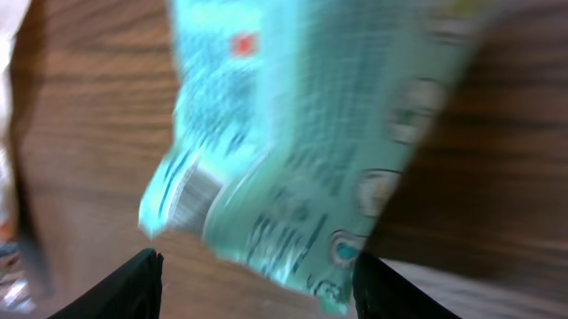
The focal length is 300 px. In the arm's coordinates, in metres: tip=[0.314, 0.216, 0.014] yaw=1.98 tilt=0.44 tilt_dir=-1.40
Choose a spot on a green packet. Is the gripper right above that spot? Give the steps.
Green packet: at (321, 67)
Spot straight below the gripper: (270, 258)
Error right in the image ≈ 0.010 m
Error up in the image ≈ 0.060 m
Image right, in the arm's axes = (cos(yaw), sin(yaw)) = (cos(1.98), sin(1.98)) = (-0.398, 0.917)
Image up, in the arm's axes = (-sin(yaw), cos(yaw)) = (-0.917, -0.398)
Move = error right · image right + error up · image up = 0.010 · (-0.398, 0.917) + 0.060 · (-0.917, -0.398) = (-0.059, -0.015) m
New position = tip + move = (0.314, 0.216) + (-0.059, -0.015) = (0.255, 0.201) m
Length of the move = √((-0.059)² + (-0.015)²) = 0.061 m
Lined up (within 0.02 m)? 0.061 ≥ 0.02, so no
